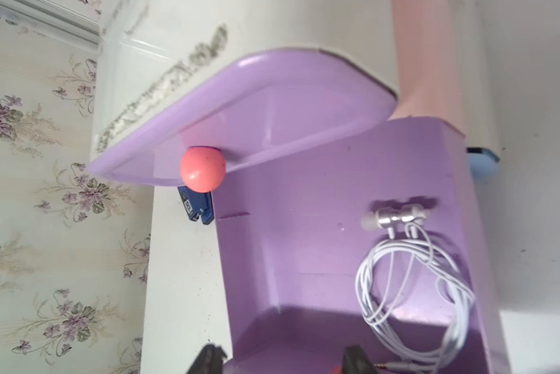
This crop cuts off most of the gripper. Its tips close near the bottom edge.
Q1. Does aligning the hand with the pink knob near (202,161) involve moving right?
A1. Nope.

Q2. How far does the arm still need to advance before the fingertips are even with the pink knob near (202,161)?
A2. ~8.5 cm.

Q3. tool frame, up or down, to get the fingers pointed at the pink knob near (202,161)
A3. Up.

